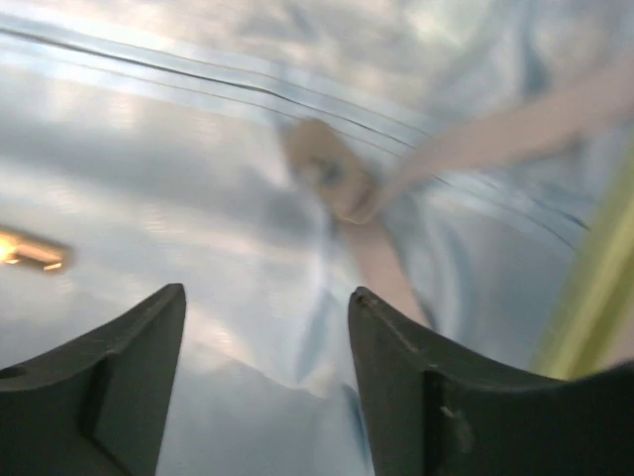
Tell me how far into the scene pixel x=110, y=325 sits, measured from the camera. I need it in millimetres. 100 mm
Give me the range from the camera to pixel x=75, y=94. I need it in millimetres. 234 mm
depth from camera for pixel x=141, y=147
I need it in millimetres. 237 mm
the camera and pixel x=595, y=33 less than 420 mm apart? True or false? True
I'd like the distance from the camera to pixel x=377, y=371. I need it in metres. 0.116 m
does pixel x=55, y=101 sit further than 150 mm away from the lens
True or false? True
